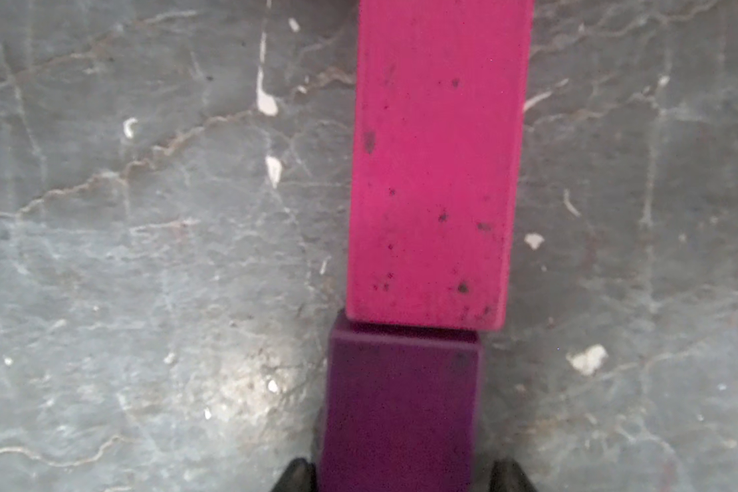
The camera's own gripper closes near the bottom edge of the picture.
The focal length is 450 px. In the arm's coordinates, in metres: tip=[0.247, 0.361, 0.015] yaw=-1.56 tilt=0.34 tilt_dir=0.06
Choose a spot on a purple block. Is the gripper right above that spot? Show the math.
Purple block: pixel (398, 397)
Where the gripper would land: (412, 478)
Offset right in the picture ≈ -0.002 m
Offset up in the picture ≈ 0.024 m
Picture right, in the arm's axes = (cos(yaw), sin(yaw)) = (cos(-1.56), sin(-1.56)) = (0.011, -1.000)
Picture up, in the arm's axes = (-sin(yaw), cos(yaw)) = (1.000, 0.011)
Move = offset right × picture right + offset up × picture up = -0.002 × (0.011, -1.000) + 0.024 × (1.000, 0.011) = (0.024, 0.002) m
Goal = tip + move = (0.247, 0.361) + (0.024, 0.002) = (0.271, 0.363) m
Length of the move = √(0.024² + 0.002²) = 0.024 m
Lined up (within 0.02 m)? 0.024 ≥ 0.02, so no
